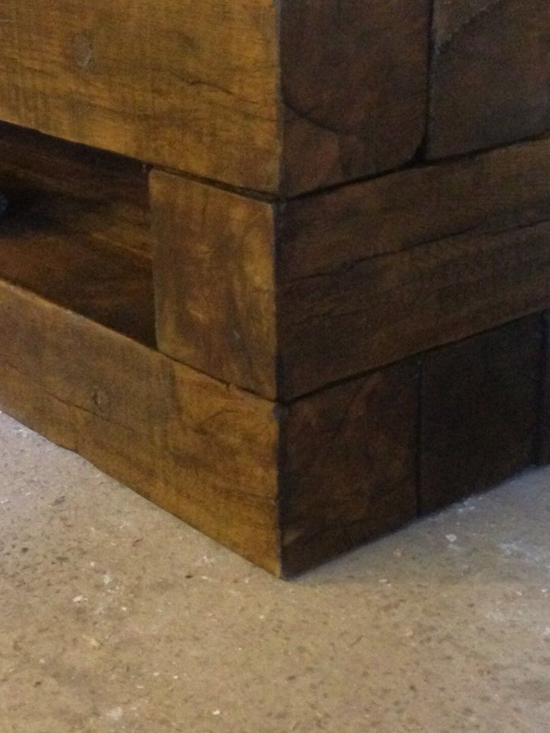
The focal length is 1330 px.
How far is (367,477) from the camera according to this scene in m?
1.39

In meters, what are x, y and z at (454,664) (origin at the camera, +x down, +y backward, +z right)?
(0.27, -1.23, 0.16)

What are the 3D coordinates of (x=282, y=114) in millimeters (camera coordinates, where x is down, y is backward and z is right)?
(-220, -1166, 6)

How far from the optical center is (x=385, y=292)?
1326mm

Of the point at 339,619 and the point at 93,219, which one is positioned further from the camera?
the point at 93,219

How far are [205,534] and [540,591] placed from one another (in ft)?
1.15

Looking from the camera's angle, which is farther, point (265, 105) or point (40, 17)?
point (40, 17)

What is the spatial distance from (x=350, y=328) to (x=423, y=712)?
0.37m

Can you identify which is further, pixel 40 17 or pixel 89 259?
pixel 89 259

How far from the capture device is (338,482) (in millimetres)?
1367

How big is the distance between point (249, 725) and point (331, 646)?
0.14m

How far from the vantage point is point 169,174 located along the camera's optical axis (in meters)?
1.31

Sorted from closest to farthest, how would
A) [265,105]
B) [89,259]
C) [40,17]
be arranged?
[265,105] < [40,17] < [89,259]

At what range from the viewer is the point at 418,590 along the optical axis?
4.42ft

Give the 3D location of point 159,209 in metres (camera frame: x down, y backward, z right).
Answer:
(-0.16, -1.34, -0.12)

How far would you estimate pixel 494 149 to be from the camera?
1375 mm

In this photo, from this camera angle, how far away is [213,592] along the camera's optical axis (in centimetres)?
134

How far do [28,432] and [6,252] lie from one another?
0.84 feet

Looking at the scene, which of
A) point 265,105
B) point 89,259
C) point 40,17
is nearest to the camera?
point 265,105

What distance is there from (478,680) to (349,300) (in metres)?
0.37

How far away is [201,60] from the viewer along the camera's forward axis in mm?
1224

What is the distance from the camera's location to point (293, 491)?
133 cm

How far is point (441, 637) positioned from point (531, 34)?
1.97 ft
